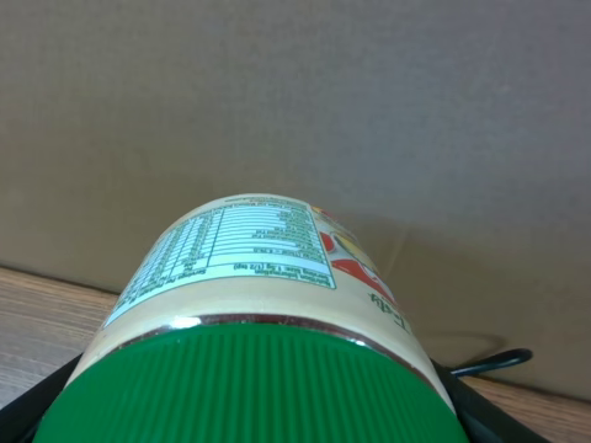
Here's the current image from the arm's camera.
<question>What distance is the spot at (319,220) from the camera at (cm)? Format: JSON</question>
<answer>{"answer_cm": 10.4}</answer>
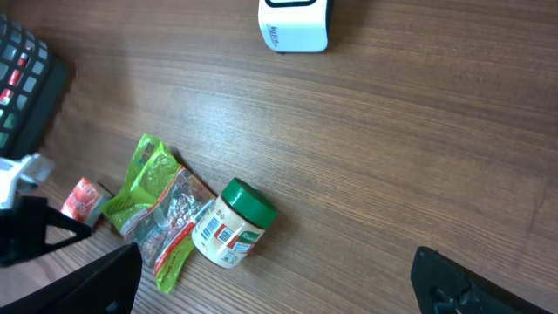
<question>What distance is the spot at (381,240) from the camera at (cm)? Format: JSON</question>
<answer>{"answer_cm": 30.6}</answer>
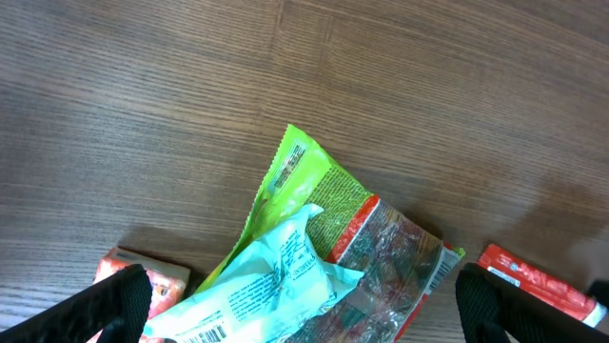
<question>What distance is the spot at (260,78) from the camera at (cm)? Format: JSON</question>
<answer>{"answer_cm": 21.3}</answer>
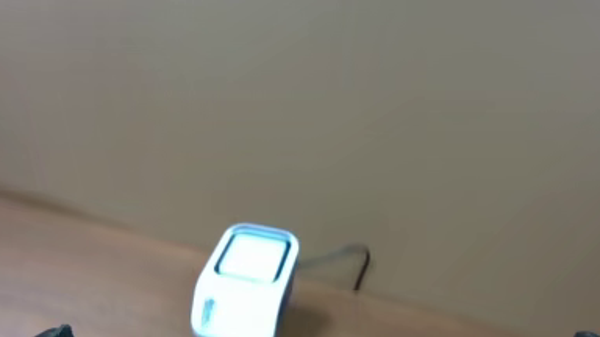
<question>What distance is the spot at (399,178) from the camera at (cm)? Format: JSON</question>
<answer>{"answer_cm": 63.0}</answer>
